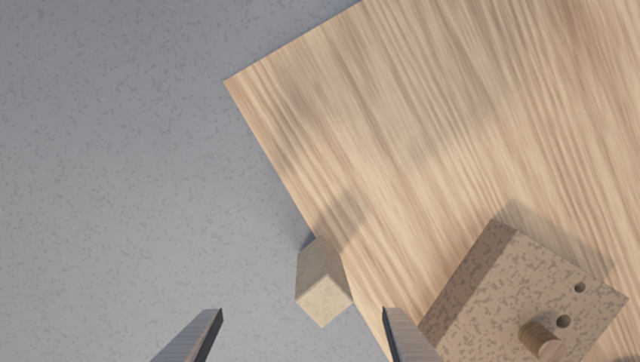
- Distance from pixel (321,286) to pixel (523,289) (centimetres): 13.6
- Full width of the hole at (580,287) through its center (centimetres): 0.8
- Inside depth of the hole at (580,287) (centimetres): 0.5
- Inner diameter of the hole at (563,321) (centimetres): 1.0
